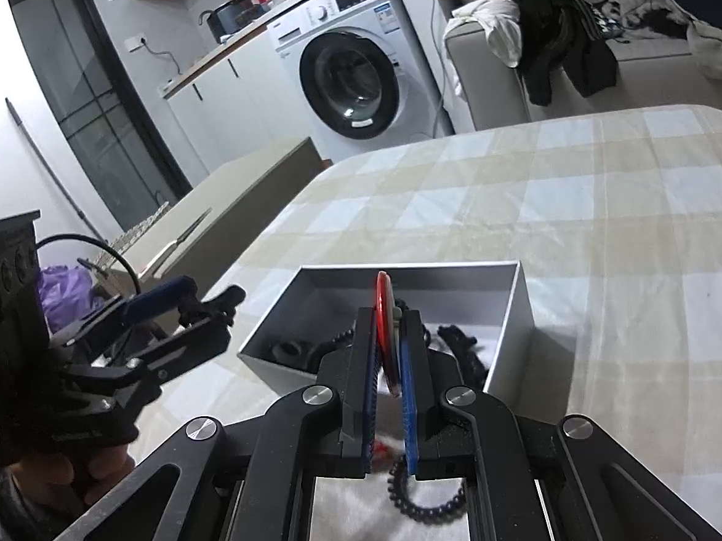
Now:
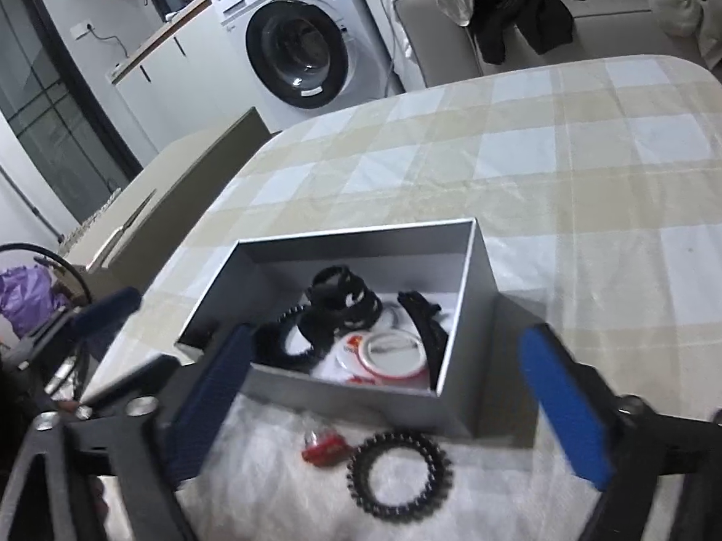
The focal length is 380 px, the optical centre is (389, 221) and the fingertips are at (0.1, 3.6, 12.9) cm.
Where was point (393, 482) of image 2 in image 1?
[429, 488]
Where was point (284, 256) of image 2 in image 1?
[342, 283]
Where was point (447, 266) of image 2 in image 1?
[490, 302]
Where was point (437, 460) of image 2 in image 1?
[471, 468]
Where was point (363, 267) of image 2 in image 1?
[414, 299]
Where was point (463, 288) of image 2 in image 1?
[505, 322]
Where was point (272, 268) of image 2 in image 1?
[330, 294]
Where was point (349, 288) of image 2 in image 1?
[401, 316]
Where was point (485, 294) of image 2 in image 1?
[524, 329]
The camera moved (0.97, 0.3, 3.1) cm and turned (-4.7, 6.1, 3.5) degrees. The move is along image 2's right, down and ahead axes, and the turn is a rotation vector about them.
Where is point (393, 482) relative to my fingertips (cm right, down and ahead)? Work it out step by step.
Same point in image 1: (429, 488)
Lens distortion: too large to triangulate
Estimated depth ≈ 16.1 cm
Right of the camera ≈ 0.2 cm
Down from the camera ≈ 13.4 cm
From the fingertips = (right, down, depth) − fingertips = (0.2, 13.4, 16.1) − (0.1, 3.6, 12.9) = (0.1, 9.8, 3.2) cm
If I closed now, would that point be between the fingertips? no
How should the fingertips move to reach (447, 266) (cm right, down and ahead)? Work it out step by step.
Same point in image 1: (490, 302)
Lens distortion: small
Corrected for the turn = (490, 302) rotated by (4.7, -6.1, -3.5) degrees = (450, 264)
Shift in x = 450 − 447 = 3 px, too small to triangulate
Estimated depth ≈ 22.0 cm
Right of the camera = (x − centre x) × depth ÷ focal length = (447 − 389) × 22.0 ÷ 380 = 3.4 cm
Down from the camera = (y − centre y) × depth ÷ focal length = (266 − 221) × 22.0 ÷ 380 = 2.6 cm
From the fingertips = (right, down, depth) − fingertips = (3.4, 2.6, 22.0) − (0.1, 3.6, 12.9) = (3.3, -1.0, 9.1) cm
If I closed now, would that point be between the fingertips? no
